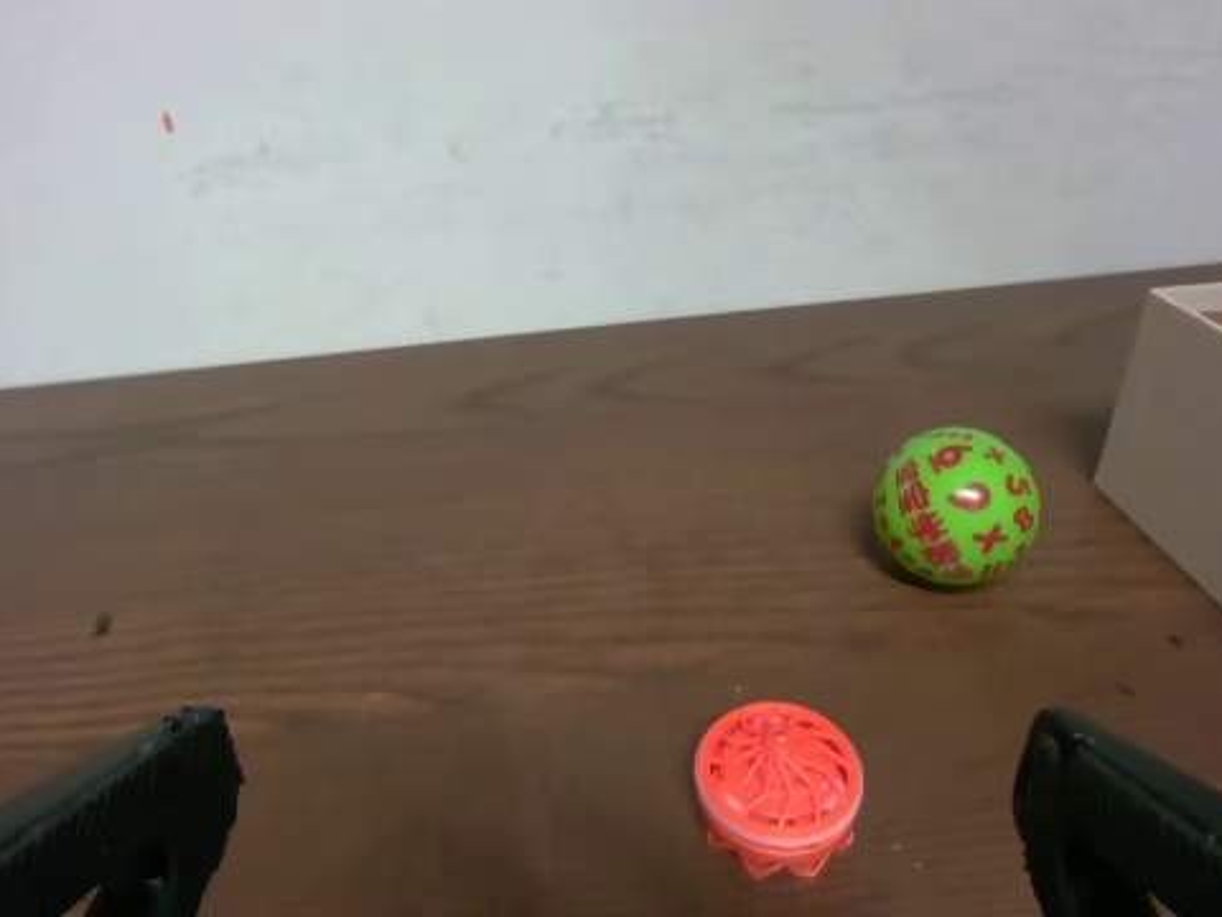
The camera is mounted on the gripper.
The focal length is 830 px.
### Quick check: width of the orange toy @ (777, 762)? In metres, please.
0.050 metres.

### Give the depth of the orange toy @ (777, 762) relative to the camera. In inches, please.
10.2 inches.

